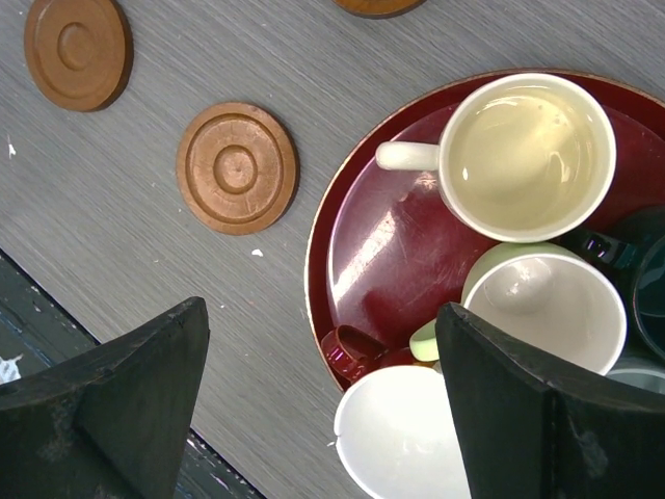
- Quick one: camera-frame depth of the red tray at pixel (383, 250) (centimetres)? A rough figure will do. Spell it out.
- Thirty-six centimetres
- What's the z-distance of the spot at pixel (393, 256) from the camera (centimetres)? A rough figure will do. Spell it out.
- Thirty-six centimetres
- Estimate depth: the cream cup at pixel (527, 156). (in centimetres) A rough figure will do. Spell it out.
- Thirty-two centimetres
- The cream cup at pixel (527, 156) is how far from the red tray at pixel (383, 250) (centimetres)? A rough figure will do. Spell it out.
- Thirteen centimetres
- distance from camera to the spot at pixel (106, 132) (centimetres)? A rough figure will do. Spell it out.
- Forty-one centimetres
